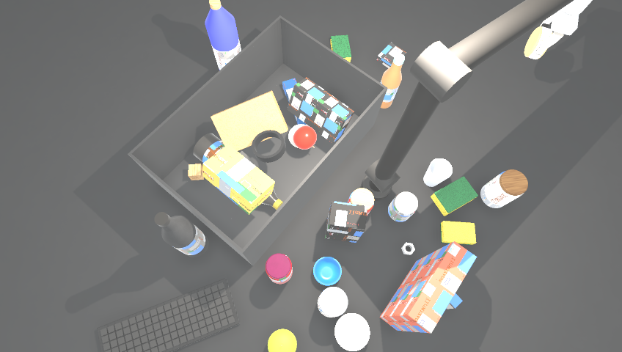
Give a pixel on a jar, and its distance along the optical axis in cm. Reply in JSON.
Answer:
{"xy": [279, 268], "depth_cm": 98.5}

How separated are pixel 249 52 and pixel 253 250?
22.90 inches

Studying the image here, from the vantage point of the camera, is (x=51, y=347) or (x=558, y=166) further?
(x=558, y=166)

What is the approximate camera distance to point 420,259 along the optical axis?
107.3 centimetres

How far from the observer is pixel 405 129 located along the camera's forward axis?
2.630 ft

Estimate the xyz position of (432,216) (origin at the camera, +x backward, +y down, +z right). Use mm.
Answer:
(-1176, 125, 373)

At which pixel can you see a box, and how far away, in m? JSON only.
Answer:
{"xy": [249, 121], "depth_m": 1.082}

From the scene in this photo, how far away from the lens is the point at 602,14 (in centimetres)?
148.9

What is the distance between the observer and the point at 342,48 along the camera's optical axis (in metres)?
1.355

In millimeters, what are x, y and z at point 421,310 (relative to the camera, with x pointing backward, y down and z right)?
(-794, 279, 229)

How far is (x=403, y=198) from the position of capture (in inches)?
43.03

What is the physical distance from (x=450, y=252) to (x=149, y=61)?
116.4 cm

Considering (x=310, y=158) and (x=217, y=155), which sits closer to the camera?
(x=217, y=155)

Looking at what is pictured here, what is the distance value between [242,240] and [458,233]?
640 mm

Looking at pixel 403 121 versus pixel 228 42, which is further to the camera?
pixel 228 42

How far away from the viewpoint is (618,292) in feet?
3.644

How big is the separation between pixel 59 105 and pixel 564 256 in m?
1.670

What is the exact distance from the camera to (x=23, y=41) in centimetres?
136.5

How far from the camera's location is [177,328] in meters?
1.027
